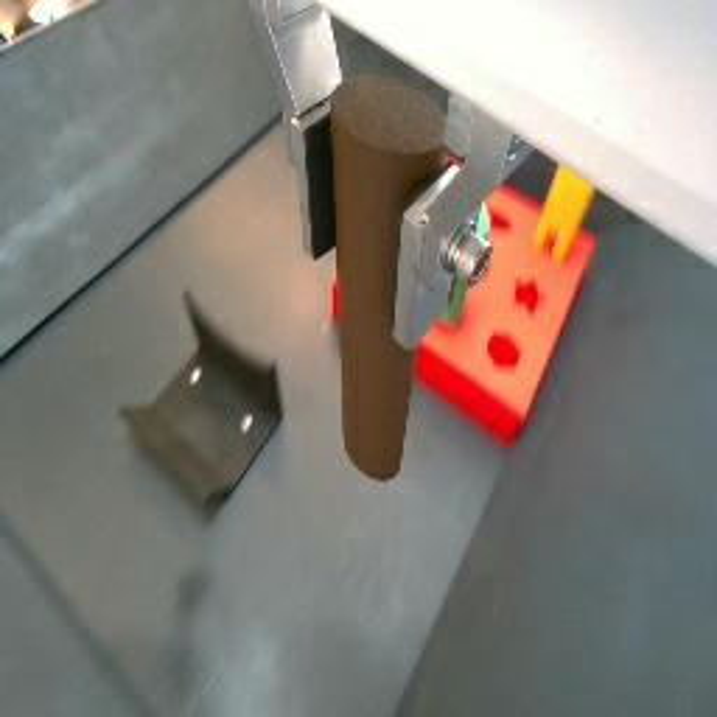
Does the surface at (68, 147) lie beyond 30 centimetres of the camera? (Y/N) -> Y
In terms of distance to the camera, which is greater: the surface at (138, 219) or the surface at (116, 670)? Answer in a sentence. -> The surface at (138, 219) is farther.
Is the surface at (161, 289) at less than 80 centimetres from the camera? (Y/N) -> Y
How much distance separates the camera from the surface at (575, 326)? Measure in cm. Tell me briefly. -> Roughly 49.6 centimetres from the viewpoint.
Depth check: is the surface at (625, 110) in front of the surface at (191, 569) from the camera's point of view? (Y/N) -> Y
